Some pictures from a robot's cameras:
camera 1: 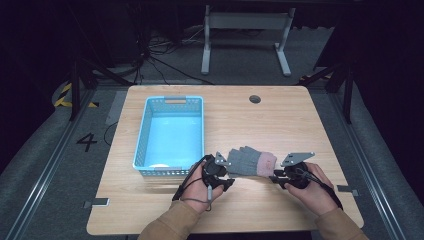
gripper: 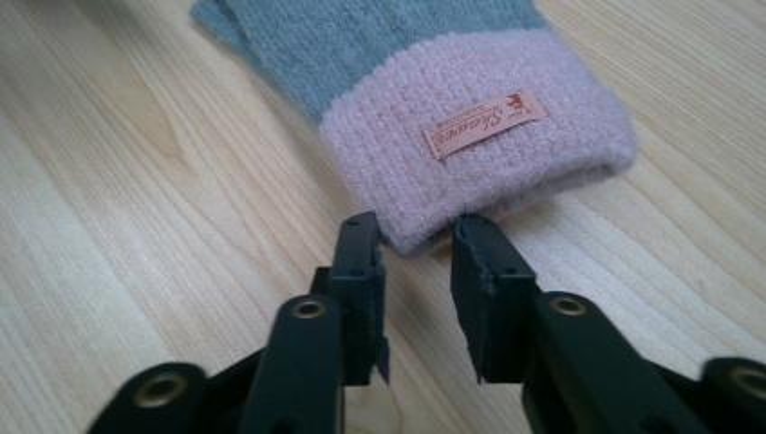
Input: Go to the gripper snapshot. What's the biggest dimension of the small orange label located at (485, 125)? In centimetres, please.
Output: approx. 3.2 cm
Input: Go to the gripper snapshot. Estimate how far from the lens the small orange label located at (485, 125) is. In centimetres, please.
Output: approx. 10.9 cm
